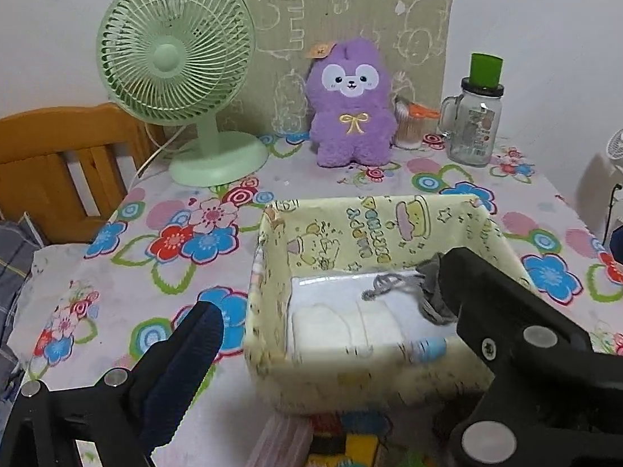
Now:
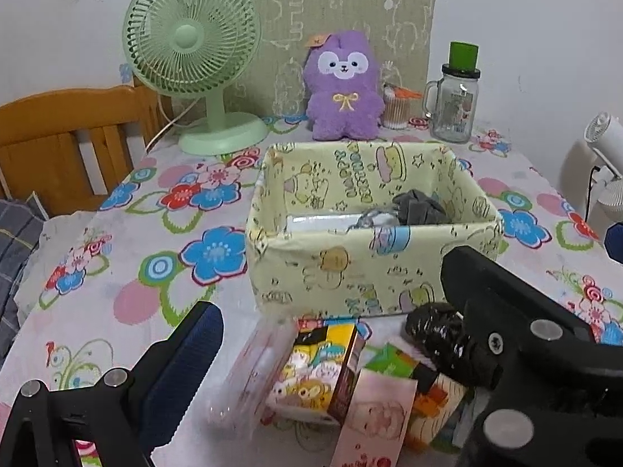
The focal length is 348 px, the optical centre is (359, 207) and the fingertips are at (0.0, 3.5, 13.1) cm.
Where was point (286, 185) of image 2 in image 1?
[290, 246]
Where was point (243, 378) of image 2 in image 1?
out of view
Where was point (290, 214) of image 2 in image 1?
[296, 275]
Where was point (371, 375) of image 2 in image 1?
out of view
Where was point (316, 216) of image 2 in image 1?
[326, 278]
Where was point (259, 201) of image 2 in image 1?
[259, 294]
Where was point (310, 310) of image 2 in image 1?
[325, 411]
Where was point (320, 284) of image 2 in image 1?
[338, 394]
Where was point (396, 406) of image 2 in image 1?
out of view
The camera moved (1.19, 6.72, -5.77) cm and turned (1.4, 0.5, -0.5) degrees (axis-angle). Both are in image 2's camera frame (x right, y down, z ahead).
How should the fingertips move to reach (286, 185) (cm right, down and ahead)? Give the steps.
In image 1: (290, 246)
Lens distortion: small
With the camera's turn undone = (290, 246) rotated by (-1.4, -0.5, 0.5) degrees = (286, 254)
Disparity in y = 254 - 185 = 69 px
Pixels from centre = 254 - 207 = 47 px
Depth = (focal length * move down - pixels from centre * move ahead) / disparity = (348 * 6.72 - 47 * (-5.77)) / 69 = (2338.56 - (-271.19)) / 69 = 2609.75 / 69 = 37.8 cm
Right of the camera = (x - centre x) * depth / focal length = (286 - 359) * 37.8 / 348 = -7.9 cm
Down from the camera = (y - centre y) * depth / focal length = (185 - 207) * 37.8 / 348 = -2.4 cm
From the fingertips = (right, down, depth) - fingertips = (-7.9, -2.4, 37.8) - (0.0, 3.5, 13.1) = (-7.9, -5.9, 24.7) cm
Between the fingers? no
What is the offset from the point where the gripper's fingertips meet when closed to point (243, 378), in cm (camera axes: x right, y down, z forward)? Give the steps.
In image 1: out of view, so can't triangulate
Depth ≈ 21.2 cm
Right of the camera ≈ -8.1 cm
Down from the camera ≈ 11.9 cm
From the fingertips = (right, down, depth) - fingertips = (-8.1, 11.9, 21.2) - (0.0, 3.5, 13.1) = (-8.1, 8.4, 8.1) cm
Between the fingers? no
